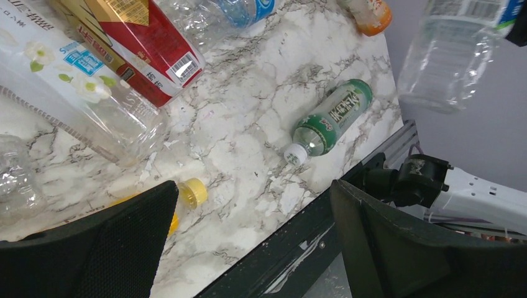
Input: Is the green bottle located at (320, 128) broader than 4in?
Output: nope
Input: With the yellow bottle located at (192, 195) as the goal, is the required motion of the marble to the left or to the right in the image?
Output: left
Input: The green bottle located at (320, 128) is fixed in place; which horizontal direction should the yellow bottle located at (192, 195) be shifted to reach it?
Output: right
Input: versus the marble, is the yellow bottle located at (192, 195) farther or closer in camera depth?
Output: closer
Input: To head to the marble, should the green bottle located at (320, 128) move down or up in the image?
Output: up
